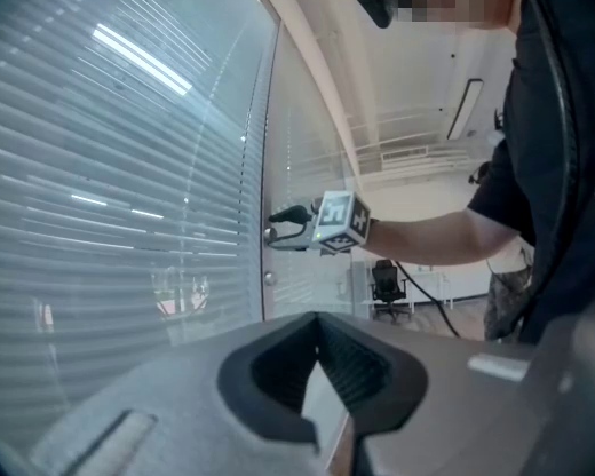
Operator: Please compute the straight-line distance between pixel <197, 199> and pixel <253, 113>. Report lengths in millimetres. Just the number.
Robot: 288
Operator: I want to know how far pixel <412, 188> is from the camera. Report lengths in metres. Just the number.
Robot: 2.998
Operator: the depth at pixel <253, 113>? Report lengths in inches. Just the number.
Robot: 15.0
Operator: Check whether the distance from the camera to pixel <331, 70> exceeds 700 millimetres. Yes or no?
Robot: Yes
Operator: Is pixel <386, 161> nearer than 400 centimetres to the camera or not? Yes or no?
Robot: Yes
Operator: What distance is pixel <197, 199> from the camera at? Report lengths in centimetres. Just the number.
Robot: 26.1
